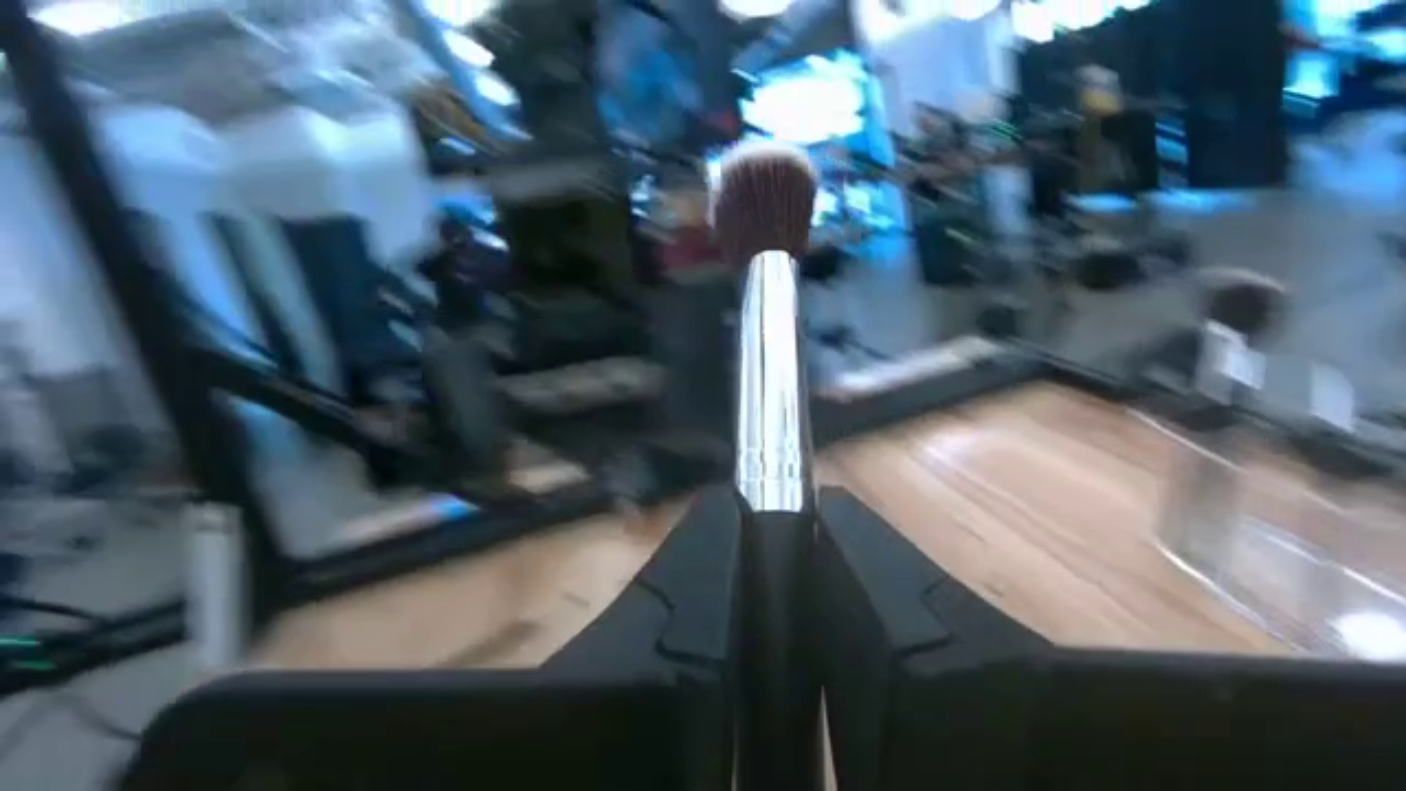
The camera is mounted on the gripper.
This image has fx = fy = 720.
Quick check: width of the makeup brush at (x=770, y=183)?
18 mm.
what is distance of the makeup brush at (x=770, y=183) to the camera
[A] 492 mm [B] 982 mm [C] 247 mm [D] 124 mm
D
